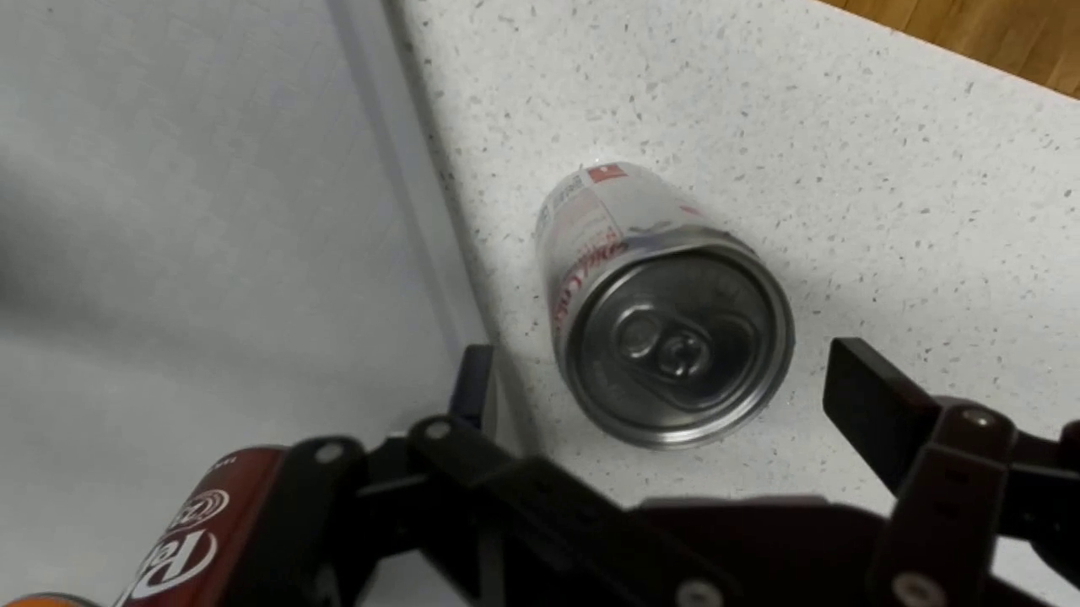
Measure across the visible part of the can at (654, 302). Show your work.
Real span ≈ 5.1 cm
Endpoints: (576, 399), (716, 227)
Span in pixels = √((716 - 576)² + (399 - 227)²) = 222 px
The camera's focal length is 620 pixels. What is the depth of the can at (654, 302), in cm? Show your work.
Distance = focal length · real span / span in pixels = 620 · 5.1 / 222 = 14.2 cm
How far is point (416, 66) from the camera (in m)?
0.213
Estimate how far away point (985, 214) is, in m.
0.247
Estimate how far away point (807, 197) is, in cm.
24.0
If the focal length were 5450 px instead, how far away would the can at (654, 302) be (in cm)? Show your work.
Distance = focal length · real span / span in pixels = 5450 · 5.1 / 222 = 125.2 cm
